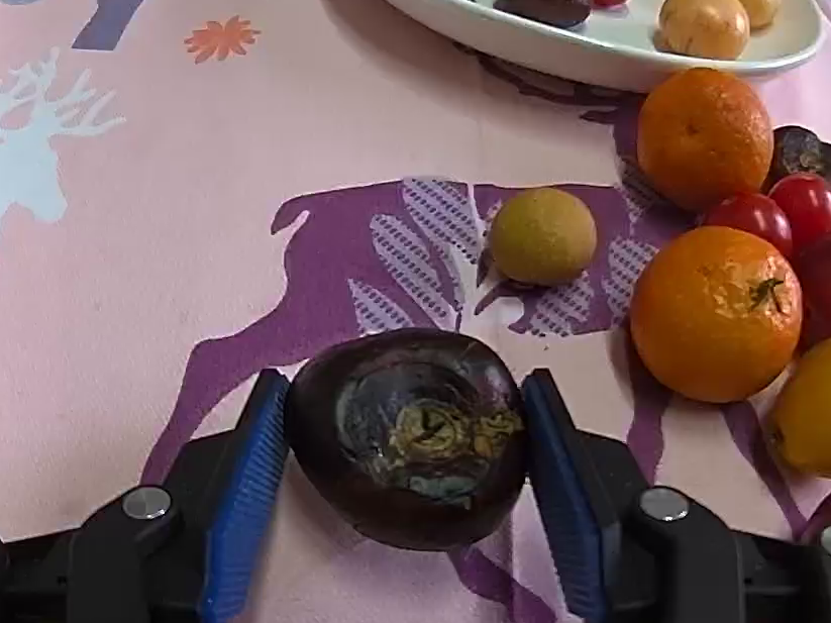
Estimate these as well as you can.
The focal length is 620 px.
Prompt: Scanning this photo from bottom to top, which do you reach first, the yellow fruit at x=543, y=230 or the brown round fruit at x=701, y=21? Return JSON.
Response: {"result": "the yellow fruit"}

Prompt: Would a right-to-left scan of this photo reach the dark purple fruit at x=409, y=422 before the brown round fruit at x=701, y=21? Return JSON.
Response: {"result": "no"}

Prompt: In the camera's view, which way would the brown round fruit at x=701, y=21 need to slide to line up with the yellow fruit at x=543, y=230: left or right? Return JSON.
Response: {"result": "left"}

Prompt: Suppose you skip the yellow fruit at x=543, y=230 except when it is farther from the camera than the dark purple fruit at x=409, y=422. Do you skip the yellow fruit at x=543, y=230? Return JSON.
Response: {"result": "no"}

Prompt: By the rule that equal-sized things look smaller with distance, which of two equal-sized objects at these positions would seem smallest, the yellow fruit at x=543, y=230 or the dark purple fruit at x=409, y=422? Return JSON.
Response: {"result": "the yellow fruit"}

